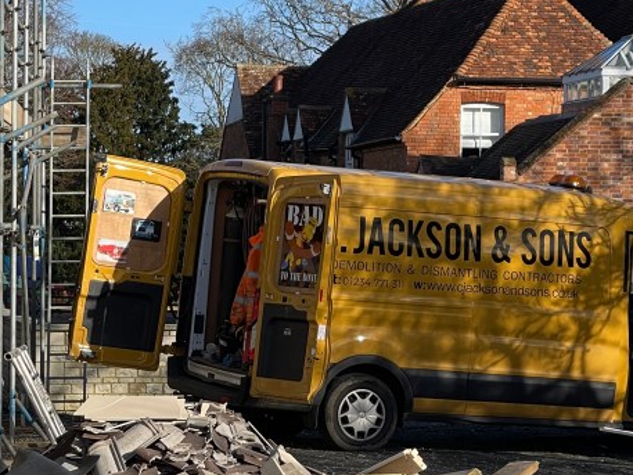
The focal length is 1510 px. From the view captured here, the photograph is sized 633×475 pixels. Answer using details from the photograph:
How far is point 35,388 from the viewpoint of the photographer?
14.8 m

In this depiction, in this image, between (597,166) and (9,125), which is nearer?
(9,125)

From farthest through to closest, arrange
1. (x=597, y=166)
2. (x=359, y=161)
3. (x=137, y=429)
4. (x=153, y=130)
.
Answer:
1. (x=153, y=130)
2. (x=359, y=161)
3. (x=597, y=166)
4. (x=137, y=429)

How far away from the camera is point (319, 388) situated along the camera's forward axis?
14.0m

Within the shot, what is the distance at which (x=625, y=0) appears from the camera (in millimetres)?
34373

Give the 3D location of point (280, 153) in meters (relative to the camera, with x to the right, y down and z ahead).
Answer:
(-0.98, -2.29, 40.92)

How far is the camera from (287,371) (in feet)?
45.6

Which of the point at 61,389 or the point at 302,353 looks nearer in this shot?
the point at 302,353

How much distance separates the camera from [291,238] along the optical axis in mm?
13932

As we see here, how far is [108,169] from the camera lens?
1430cm

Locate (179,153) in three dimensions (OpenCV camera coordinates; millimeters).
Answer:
(-5018, -3095, 55085)

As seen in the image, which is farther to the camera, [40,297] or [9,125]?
[40,297]

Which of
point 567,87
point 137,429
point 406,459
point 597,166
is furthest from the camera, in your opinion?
point 567,87

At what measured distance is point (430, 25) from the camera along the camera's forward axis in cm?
3630

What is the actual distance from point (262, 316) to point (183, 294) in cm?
137

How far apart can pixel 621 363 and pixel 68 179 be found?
28465 mm

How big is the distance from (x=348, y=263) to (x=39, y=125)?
4196mm

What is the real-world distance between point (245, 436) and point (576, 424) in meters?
4.23

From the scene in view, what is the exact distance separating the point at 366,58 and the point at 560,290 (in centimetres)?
2511

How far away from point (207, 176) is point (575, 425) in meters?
4.40

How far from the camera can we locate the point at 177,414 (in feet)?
55.2

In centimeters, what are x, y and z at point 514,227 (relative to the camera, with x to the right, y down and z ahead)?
(191, -9, 1476)

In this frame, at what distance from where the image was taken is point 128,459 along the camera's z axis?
1134cm
